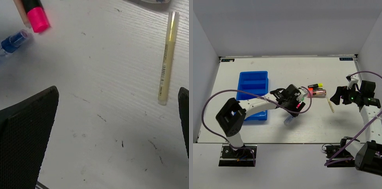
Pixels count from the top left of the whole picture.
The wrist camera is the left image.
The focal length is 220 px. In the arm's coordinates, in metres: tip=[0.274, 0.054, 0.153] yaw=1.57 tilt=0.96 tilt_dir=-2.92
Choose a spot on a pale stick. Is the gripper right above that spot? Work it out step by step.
Pale stick: pixel (167, 58)
Going straight down, the gripper lands at: (155, 85)
Offset right in the image: about 0.017 m
Offset up in the image: about 0.034 m
Image right, in the arm's axes = (cos(yaw), sin(yaw)) = (cos(1.57), sin(1.57)) = (0.001, 1.000)
Image up, in the arm's axes = (-sin(yaw), cos(yaw)) = (-1.000, 0.001)
Move = offset right * image right + offset up * image up = 0.017 * (0.001, 1.000) + 0.034 * (-1.000, 0.001) = (-0.034, 0.017) m
Target = tip + move = (0.274, 0.054) + (-0.034, 0.017) = (0.240, 0.071) m
Distance to move = sqrt((-0.034)^2 + 0.017^2) = 0.038 m
Lined up (within 0.02 m)? 0.038 >= 0.02, so no
